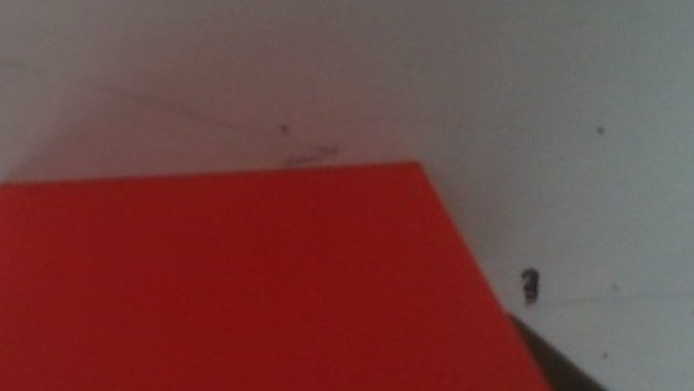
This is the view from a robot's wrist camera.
- Can you tell how far the red cube seen at column 244, row 341 is from the camera, in meters? Leave out the unit.
= 0.094
- Say which is more distant from the camera: pixel column 540, row 211 or pixel column 63, row 232.
= pixel column 540, row 211
- What's the range from the camera to pixel column 17, row 288, in meters? Leave out the unit.
= 0.097
